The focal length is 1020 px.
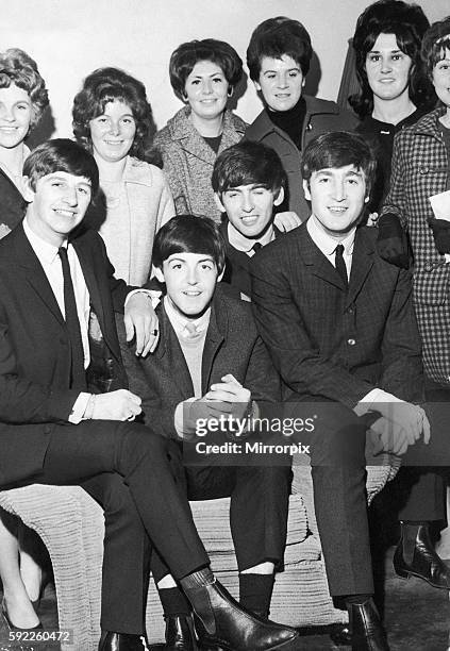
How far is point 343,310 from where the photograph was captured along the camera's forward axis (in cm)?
316

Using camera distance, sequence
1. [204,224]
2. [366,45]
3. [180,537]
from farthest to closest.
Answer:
1. [366,45]
2. [204,224]
3. [180,537]

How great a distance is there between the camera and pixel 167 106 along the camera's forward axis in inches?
161

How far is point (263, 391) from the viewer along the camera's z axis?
3.11 m

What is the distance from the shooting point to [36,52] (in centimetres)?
393

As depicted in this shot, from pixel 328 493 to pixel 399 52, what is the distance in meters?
1.72

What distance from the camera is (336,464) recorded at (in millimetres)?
2828

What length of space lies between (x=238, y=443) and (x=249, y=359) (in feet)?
0.92

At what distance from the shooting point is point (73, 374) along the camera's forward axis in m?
2.91

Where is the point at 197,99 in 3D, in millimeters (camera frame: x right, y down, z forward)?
(-102, -836, 3762)

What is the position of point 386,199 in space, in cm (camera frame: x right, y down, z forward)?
(54, -42, 343)

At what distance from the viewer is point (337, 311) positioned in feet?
10.4

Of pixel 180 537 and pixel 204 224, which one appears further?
pixel 204 224

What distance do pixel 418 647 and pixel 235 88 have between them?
2.37m

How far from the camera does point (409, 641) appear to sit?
288 centimetres

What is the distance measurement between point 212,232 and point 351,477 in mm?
868

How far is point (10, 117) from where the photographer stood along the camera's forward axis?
347 cm

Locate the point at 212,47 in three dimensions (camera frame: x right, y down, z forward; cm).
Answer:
(-5, -103, 378)

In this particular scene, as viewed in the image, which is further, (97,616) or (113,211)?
(113,211)

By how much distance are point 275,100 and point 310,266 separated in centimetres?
90

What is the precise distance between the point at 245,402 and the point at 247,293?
0.53 m

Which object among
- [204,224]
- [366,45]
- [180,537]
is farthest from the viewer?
[366,45]
